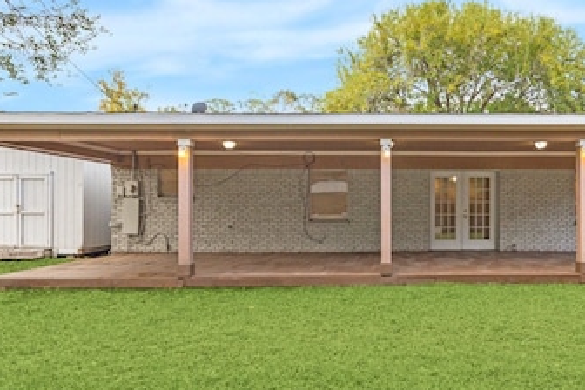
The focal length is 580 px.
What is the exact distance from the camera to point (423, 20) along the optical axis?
85.2ft

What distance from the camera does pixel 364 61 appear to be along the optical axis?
89.7 feet

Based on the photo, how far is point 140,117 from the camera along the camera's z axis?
855 centimetres

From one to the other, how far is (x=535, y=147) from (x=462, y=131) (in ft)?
9.68

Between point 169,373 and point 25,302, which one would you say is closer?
point 169,373

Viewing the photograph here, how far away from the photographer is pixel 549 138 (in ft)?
29.3

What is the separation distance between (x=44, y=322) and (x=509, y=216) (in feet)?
30.6

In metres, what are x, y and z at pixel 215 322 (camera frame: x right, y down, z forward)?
(-0.79, 1.33, 6.12)

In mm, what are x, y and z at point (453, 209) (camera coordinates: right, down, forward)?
(3482, 322, 12321)

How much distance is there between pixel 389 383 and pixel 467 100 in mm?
23912

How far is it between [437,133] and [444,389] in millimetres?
5345

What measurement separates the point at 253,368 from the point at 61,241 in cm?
973

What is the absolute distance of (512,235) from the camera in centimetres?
1215

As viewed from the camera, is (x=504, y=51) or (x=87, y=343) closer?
(x=87, y=343)

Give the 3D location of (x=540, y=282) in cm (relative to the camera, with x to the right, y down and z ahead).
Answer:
(367, 130, 833)

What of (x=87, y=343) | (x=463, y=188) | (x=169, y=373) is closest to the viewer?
(x=169, y=373)

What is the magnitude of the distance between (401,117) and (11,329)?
5.55 m

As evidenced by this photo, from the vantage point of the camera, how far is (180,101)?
3193 centimetres

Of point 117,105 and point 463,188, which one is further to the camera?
point 117,105

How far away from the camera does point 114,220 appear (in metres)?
12.9

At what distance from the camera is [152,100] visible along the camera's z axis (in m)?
29.2

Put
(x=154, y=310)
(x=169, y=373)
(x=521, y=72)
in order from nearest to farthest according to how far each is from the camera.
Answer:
(x=169, y=373), (x=154, y=310), (x=521, y=72)

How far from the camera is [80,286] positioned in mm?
8632
